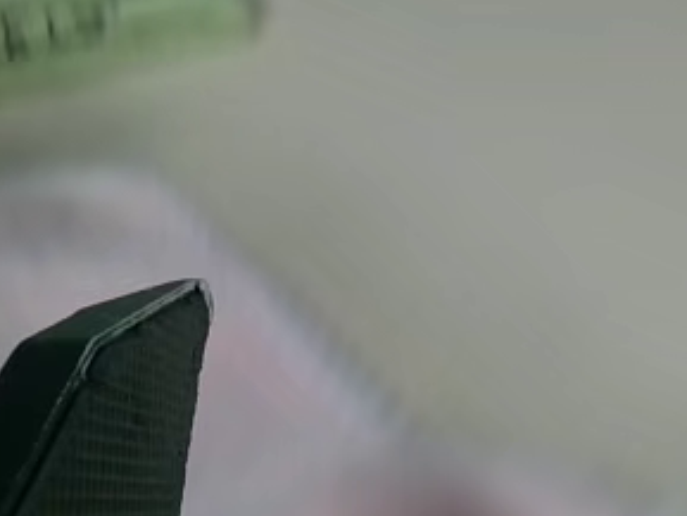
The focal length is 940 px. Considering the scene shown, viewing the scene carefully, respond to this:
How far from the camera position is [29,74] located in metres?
0.391

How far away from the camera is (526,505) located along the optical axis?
7.66 inches

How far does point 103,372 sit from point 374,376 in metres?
0.162

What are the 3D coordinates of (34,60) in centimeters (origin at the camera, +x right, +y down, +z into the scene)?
(-12.2, -7.9, 39.1)

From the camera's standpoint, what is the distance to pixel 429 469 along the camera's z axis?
206mm

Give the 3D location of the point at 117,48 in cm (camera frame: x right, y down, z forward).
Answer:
(-9.3, -8.8, 40.4)

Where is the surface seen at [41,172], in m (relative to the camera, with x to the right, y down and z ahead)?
(-0.103, -0.030, 0.338)

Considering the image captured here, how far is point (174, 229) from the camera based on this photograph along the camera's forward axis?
300 mm

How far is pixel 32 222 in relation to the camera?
0.311 meters

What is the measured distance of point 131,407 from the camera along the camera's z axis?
0.081 metres

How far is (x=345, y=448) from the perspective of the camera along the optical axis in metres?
0.215

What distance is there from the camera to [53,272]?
0.286 meters

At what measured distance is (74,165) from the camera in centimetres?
34.3
